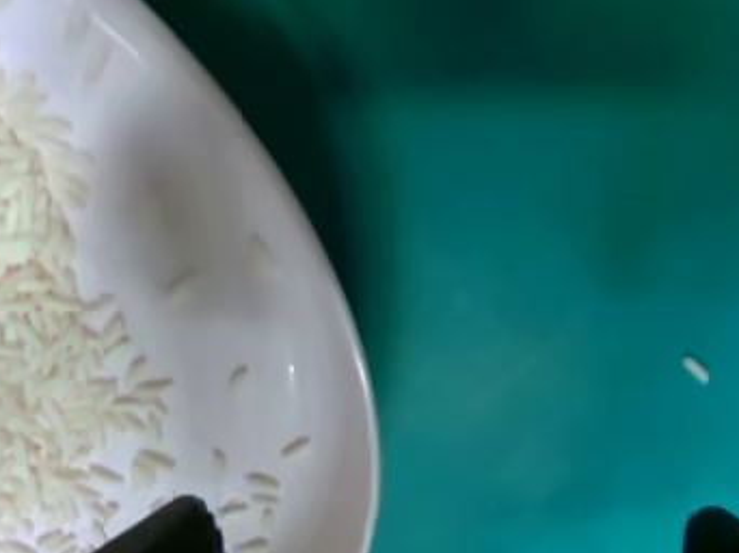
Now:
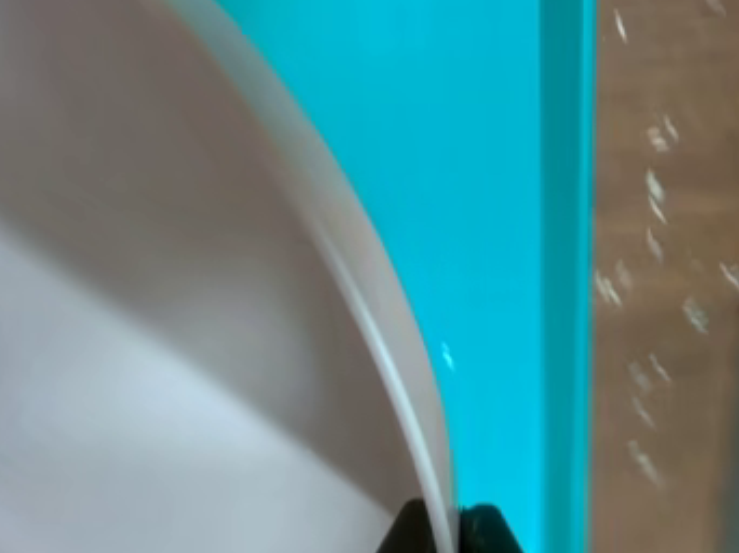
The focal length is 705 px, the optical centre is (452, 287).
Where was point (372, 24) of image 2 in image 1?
out of view
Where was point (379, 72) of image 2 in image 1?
out of view
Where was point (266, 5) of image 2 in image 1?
out of view
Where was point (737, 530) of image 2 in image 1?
out of view
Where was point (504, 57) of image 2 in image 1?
out of view
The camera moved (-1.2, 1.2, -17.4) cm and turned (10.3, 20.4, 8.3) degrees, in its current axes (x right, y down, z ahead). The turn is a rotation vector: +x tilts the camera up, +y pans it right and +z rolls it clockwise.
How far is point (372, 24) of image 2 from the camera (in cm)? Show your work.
In image 1: out of view, so can't triangulate
Estimated depth ~ 24.7 cm
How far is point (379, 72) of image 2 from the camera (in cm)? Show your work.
In image 1: out of view, so can't triangulate
Estimated depth ~ 25.2 cm
